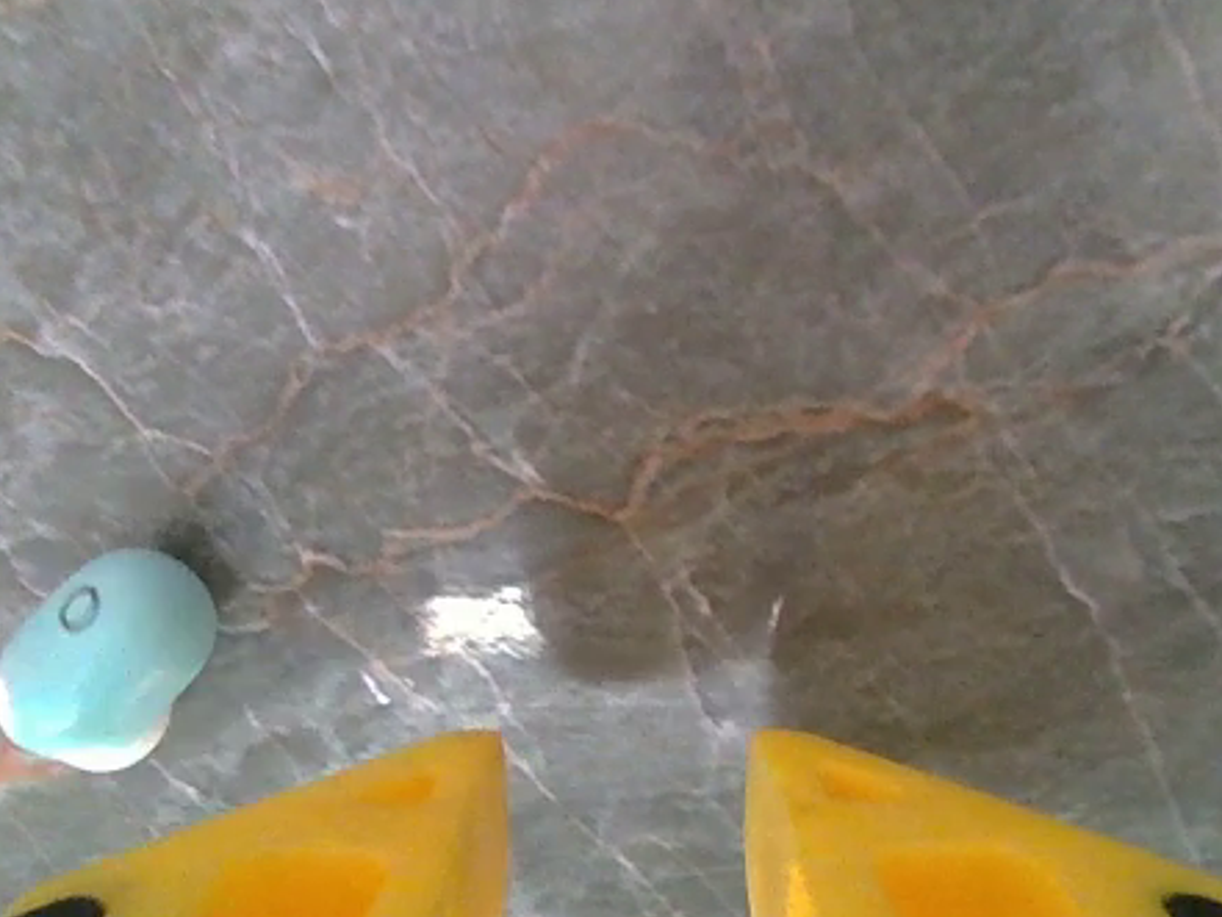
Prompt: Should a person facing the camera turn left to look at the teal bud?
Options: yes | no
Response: no

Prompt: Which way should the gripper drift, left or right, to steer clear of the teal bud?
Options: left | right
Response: right

